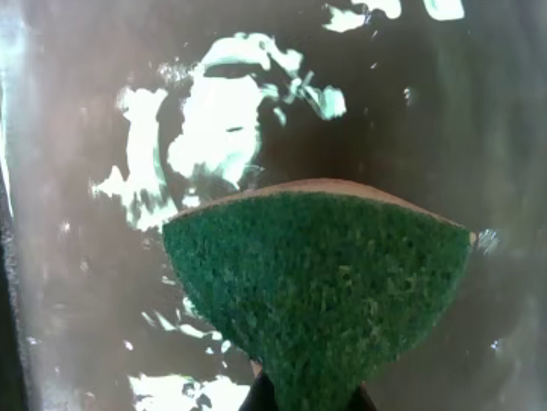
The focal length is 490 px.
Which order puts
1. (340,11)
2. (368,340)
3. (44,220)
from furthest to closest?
1. (44,220)
2. (340,11)
3. (368,340)

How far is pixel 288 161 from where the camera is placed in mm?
138

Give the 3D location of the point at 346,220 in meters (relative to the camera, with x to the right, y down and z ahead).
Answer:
(0.012, 0.002, 0.080)

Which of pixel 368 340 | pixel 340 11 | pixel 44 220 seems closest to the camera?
pixel 368 340

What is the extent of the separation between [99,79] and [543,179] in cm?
12.6

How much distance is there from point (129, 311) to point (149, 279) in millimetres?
12

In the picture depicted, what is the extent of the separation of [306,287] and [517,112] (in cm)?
8.8

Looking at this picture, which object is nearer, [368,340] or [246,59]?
[368,340]

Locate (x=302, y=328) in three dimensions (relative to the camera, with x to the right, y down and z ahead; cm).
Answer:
(0.5, 1.9, 7.7)

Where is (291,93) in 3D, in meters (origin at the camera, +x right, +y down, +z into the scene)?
(0.005, -0.030, 0.133)

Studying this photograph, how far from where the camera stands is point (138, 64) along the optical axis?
0.135 meters

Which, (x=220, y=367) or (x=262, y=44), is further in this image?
(x=220, y=367)

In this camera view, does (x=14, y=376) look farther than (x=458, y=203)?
Yes

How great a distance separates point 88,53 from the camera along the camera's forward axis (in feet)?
0.445

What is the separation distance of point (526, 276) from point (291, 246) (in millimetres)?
94

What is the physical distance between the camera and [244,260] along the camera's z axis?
8.2 centimetres

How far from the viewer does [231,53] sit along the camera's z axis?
0.434 feet

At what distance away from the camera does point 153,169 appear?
0.141m

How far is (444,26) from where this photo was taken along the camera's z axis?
12.6 cm

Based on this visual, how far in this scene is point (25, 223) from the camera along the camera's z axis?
0.148 m

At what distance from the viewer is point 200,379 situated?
0.155m

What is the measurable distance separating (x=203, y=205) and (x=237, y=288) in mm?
64
